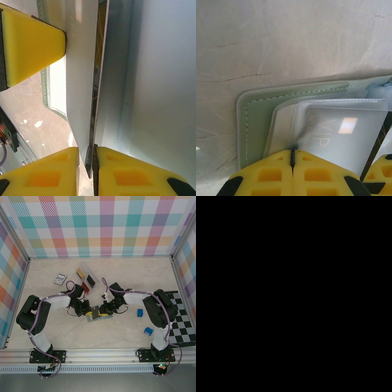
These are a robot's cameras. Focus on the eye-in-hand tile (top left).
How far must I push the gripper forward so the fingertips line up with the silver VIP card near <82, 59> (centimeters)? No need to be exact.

3 centimeters.

